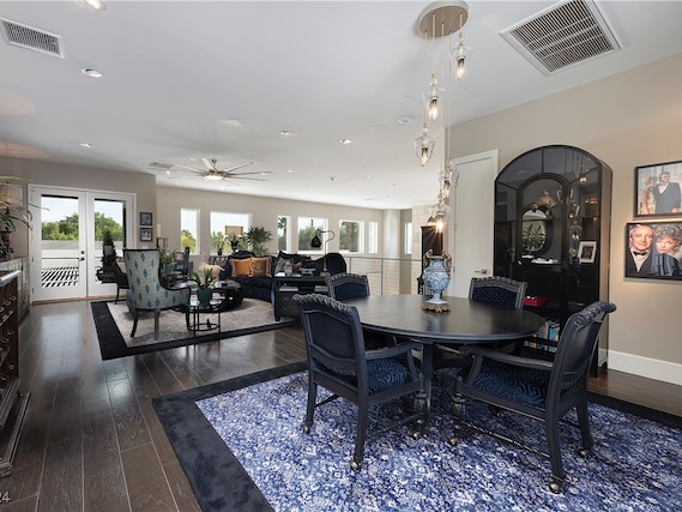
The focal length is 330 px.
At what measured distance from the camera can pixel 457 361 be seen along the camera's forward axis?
265 cm

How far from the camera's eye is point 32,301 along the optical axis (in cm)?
600

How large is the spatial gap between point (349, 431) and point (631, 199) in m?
3.18

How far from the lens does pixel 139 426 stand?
6.85ft

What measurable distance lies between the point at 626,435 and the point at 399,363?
57.2 inches

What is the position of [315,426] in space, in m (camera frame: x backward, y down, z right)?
(-2.15, 1.11, -0.17)

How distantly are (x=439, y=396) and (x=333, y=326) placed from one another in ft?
4.42

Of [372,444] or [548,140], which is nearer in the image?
[372,444]

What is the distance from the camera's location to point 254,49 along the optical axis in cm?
264

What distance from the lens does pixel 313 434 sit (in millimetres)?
2052

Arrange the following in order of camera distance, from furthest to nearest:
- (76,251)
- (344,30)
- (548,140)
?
1. (76,251)
2. (548,140)
3. (344,30)

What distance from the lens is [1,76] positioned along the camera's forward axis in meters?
2.95

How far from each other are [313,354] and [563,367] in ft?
4.22

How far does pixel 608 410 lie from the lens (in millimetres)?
2462

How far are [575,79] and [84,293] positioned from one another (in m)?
8.64

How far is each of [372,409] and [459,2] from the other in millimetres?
2749

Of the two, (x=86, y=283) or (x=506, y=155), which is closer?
(x=506, y=155)

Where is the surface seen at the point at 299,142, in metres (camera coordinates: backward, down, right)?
(-5.04, -1.74, -0.65)

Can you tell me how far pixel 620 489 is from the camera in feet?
5.43

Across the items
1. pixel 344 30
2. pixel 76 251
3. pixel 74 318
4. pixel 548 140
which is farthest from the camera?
pixel 76 251

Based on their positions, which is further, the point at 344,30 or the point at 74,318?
the point at 74,318

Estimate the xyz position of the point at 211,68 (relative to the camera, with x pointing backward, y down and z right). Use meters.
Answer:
(-2.91, -1.67, -1.16)

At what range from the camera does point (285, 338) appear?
410cm
